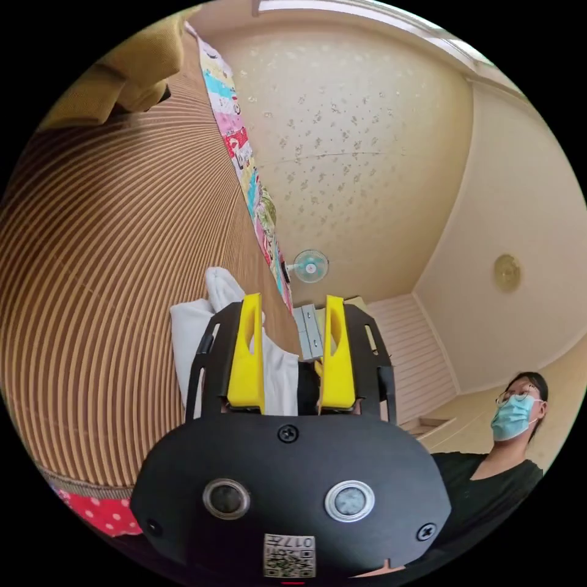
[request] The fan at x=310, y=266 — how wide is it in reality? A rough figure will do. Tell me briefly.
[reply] About 0.4 m across.
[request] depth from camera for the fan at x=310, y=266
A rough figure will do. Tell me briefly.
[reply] Somewhere near 1.9 m.
